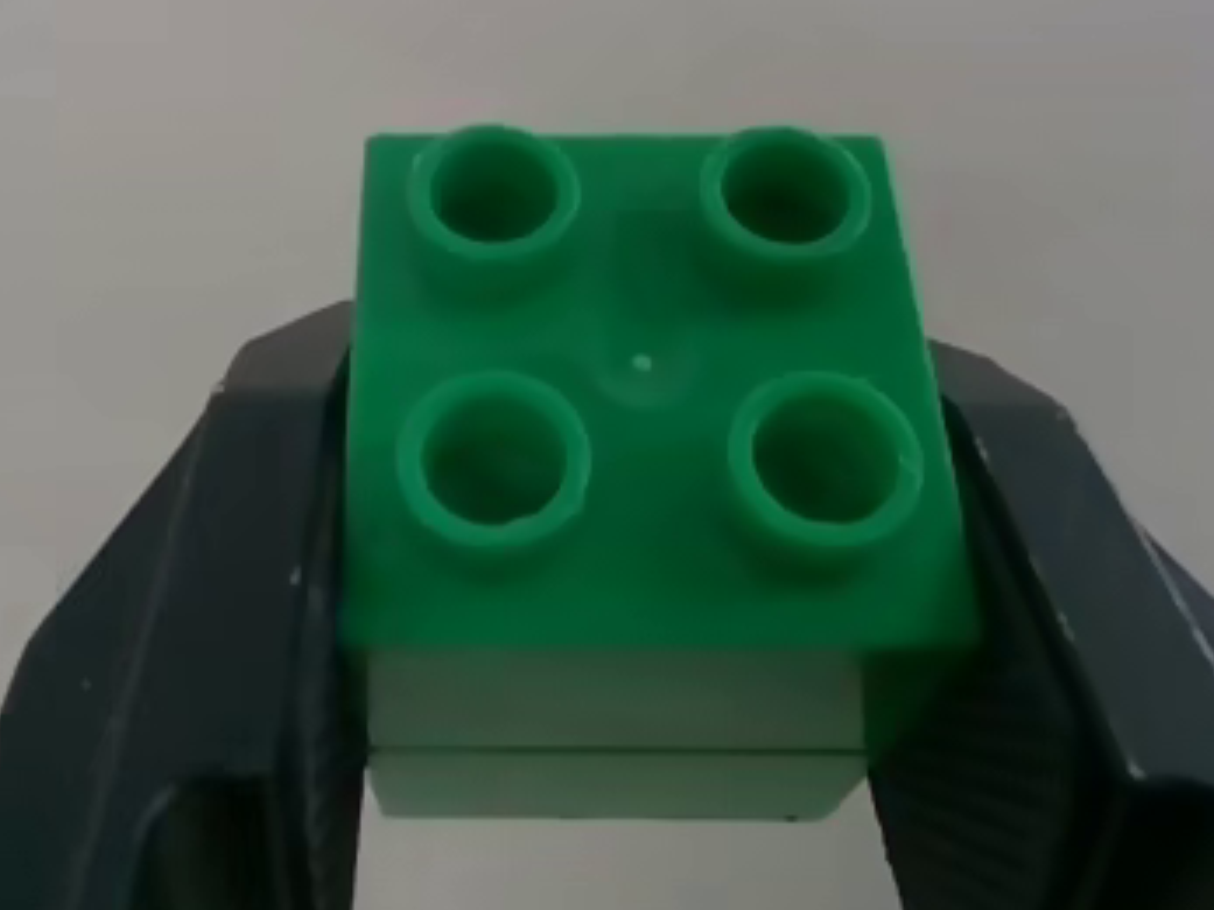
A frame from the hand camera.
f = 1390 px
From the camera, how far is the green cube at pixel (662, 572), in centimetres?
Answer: Roughly 7 cm.
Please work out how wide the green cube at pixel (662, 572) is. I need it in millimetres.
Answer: I'd say 31 mm.
